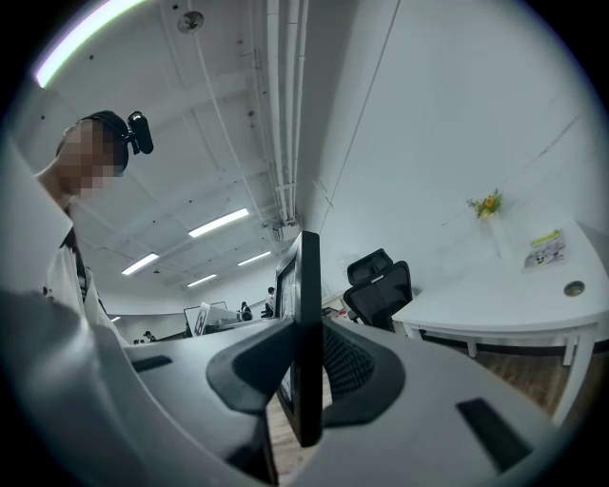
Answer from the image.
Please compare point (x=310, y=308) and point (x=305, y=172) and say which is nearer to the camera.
point (x=310, y=308)
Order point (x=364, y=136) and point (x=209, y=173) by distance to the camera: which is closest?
point (x=364, y=136)
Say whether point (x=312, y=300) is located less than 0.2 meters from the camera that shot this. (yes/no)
yes
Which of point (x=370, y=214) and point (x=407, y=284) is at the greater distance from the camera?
point (x=370, y=214)
